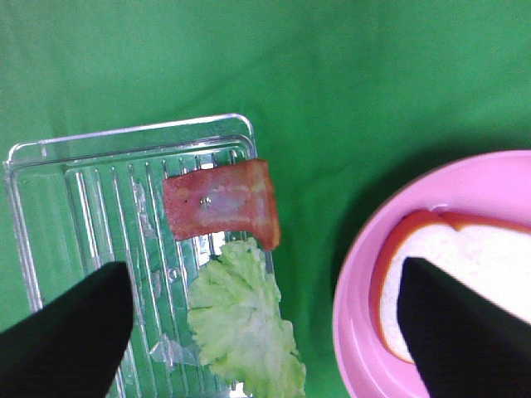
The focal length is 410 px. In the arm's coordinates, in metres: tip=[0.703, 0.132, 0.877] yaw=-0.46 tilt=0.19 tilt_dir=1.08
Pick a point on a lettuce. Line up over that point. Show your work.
Lettuce: pixel (244, 339)
Spot straight below the gripper: (259, 220)
Error right in the image: about -0.007 m
Error up in the image: about -0.093 m
Image right, in the arm's axes = (cos(yaw), sin(yaw)) = (cos(-0.46), sin(-0.46)) = (0.896, -0.444)
Image up, in the arm's axes = (-sin(yaw), cos(yaw)) = (0.444, 0.896)
Move = error right * image right + error up * image up = -0.007 * (0.896, -0.444) + (-0.093) * (0.444, 0.896) = (-0.048, -0.080) m
Target = tip + move = (0.703, 0.132) + (-0.048, -0.080) = (0.655, 0.052) m
Distance to move = sqrt((-0.048)^2 + (-0.080)^2) = 0.093 m
Lined up before moving (within 0.02 m)? 0.093 >= 0.02, so no
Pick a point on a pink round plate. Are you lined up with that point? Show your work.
Pink round plate: pixel (489, 184)
Spot straight below the gripper: (259, 220)
Error right in the image: about 0.141 m
Error up in the image: about 0.011 m
Image right, in the arm's axes = (cos(yaw), sin(yaw)) = (cos(-0.46), sin(-0.46)) = (0.896, -0.444)
Image up, in the arm's axes = (-sin(yaw), cos(yaw)) = (0.444, 0.896)
Move = error right * image right + error up * image up = 0.141 * (0.896, -0.444) + 0.011 * (0.444, 0.896) = (0.131, -0.053) m
Target = tip + move = (0.703, 0.132) + (0.131, -0.053) = (0.834, 0.079) m
Distance to move = sqrt(0.131^2 + (-0.053)^2) = 0.141 m
Lined up (within 0.02 m)? 0.141 >= 0.02, so no
